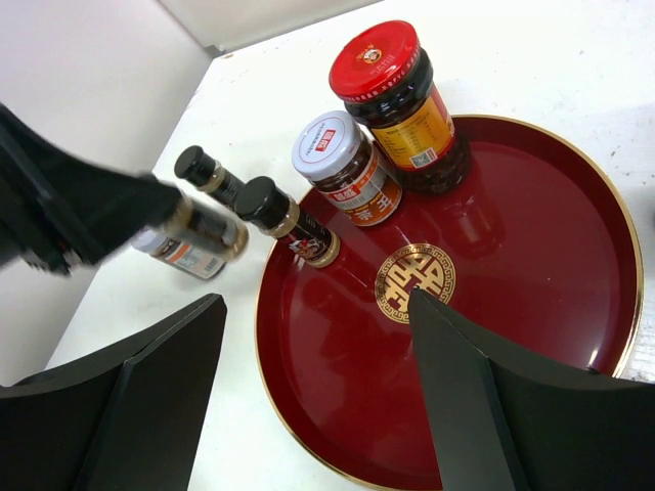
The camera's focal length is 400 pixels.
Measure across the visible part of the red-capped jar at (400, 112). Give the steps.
Real size ≈ 14.0 cm
Edge pixels: (360, 34), (442, 192)
Size in pixels = sqrt((442 - 360)^2 + (192 - 34)^2) = 178 px
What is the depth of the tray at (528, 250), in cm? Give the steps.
Real size ≈ 28.9 cm
Edge pixels: (273, 405), (612, 187)
Size in pixels = sqrt((612 - 273)^2 + (405 - 187)^2) = 403 px
Depth = focal length * real size / size in pixels = 400 * 28.9 / 403 = 28.7 cm
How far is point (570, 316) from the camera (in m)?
0.256
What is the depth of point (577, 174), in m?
0.284
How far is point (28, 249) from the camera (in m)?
0.230
